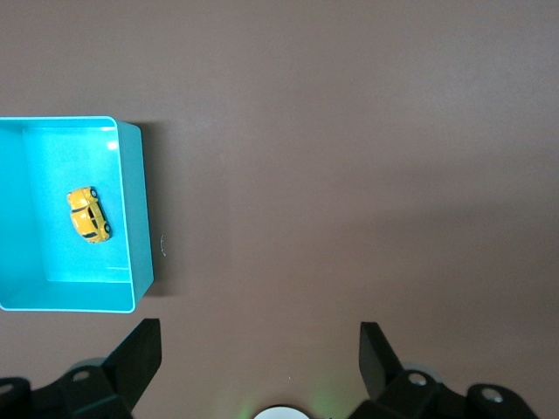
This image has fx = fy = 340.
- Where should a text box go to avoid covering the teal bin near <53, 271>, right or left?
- right
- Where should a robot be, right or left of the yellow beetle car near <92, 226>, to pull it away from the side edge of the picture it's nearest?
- right
